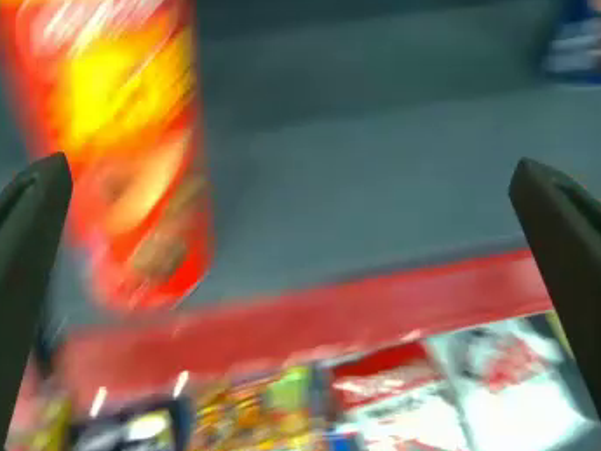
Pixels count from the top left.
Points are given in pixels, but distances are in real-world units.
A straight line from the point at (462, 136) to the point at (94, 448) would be 50.4 cm long.
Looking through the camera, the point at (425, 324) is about 32.3 cm away.
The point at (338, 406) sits 66.4 cm from the camera.
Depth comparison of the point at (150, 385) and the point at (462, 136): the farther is the point at (462, 136).
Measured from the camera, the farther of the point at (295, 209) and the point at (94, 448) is the point at (94, 448).
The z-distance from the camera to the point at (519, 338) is 72.1 cm.
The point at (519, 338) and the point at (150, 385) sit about 55.2 cm from each other.
